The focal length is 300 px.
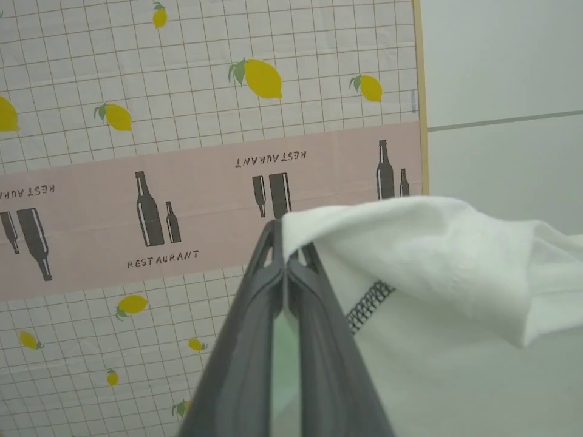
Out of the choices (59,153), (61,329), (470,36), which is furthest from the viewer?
(470,36)

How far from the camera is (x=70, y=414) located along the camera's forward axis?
2.467 ft

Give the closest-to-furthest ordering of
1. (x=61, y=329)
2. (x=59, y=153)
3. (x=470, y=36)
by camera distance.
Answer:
(x=59, y=153) → (x=61, y=329) → (x=470, y=36)

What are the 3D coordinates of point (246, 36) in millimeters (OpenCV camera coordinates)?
(-99, -402, 632)

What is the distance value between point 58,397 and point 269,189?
0.78 metres

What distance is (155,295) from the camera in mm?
722

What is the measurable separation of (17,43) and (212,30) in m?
0.41

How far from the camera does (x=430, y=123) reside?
940mm

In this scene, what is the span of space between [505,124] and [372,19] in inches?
24.38

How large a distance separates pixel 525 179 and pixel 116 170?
125.9 cm

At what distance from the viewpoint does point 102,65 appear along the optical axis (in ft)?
1.94

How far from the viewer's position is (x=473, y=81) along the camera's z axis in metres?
0.94

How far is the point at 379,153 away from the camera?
2.442 ft

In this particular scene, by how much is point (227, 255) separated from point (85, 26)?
0.59m

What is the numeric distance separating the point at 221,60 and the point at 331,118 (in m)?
0.28

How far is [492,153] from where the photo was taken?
1.00 meters

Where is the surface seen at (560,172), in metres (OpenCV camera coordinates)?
(0.944, -0.161, 1.057)

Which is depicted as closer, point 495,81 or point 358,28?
point 358,28

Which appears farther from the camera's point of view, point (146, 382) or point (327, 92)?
point (146, 382)

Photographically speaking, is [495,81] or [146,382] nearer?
[146,382]

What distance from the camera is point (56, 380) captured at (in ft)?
2.38

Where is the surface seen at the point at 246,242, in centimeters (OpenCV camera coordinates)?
(-11.2, 5.8, 73.4)

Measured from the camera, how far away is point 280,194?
722mm
